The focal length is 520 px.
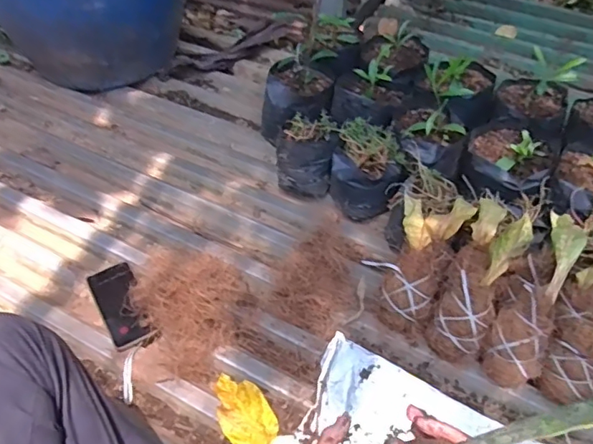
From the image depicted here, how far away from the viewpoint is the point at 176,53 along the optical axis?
54.52 inches

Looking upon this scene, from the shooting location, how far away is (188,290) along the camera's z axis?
2.736 ft

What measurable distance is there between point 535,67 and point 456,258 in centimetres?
75.3

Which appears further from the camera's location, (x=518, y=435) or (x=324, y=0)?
(x=324, y=0)

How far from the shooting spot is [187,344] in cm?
80.6

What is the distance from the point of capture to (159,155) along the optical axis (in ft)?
3.722

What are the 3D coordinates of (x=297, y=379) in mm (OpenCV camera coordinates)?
(2, 237, 785)

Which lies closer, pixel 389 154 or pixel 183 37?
pixel 389 154

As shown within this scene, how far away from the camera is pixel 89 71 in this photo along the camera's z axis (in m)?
1.221

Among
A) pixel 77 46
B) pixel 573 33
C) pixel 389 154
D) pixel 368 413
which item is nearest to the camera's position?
pixel 368 413

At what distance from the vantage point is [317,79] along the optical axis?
1.119 metres

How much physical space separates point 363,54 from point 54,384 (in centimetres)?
90.4

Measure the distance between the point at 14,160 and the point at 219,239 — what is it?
47.4 cm

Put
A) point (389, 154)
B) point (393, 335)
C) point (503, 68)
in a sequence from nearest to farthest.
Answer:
point (393, 335) < point (389, 154) < point (503, 68)

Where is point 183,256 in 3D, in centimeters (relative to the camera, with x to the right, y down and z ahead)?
(-19.7, 6.1, 91.5)

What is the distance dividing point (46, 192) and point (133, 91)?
0.368m

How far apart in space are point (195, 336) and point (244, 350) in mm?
81

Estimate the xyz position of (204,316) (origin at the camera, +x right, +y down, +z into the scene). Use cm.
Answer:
(-14.6, 14.8, 82.5)

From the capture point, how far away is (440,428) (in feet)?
1.442

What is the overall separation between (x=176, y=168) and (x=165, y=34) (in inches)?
16.55

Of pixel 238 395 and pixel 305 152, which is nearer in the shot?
pixel 238 395

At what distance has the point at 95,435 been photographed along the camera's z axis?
48.5 cm

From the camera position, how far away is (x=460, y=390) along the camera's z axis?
793mm
